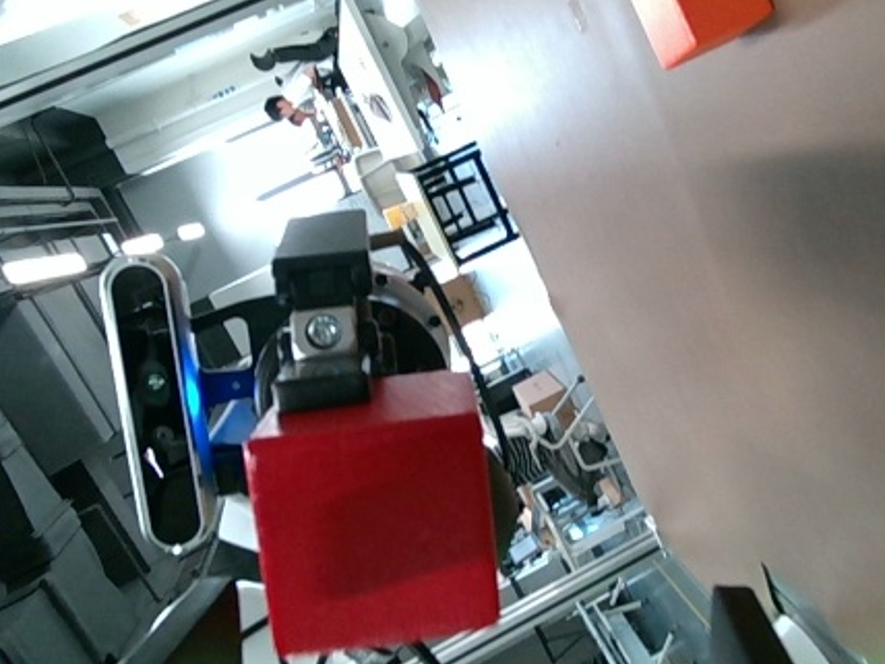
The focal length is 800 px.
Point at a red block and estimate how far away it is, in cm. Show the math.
Position in the image: (369, 493)
Opposite edges: (257, 532), (488, 496)
Size in the image = sqrt((488 - 257)**2 + (532 - 496)**2) = 234 px
True size ~ 5.8 cm
Distance = focal length * true size / size in the image = 800 * 5.8 / 234 = 19.8 cm
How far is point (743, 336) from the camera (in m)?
0.662
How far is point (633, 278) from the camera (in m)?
0.874
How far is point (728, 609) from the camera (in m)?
0.135
